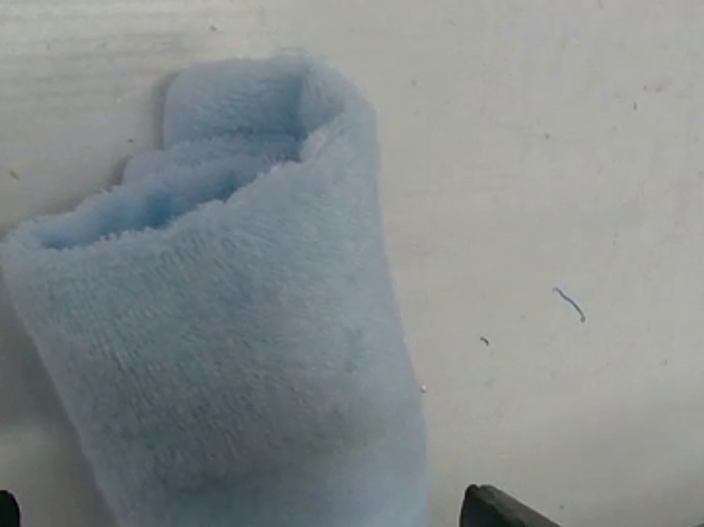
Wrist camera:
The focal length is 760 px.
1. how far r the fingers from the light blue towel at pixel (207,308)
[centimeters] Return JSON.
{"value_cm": 3.7}
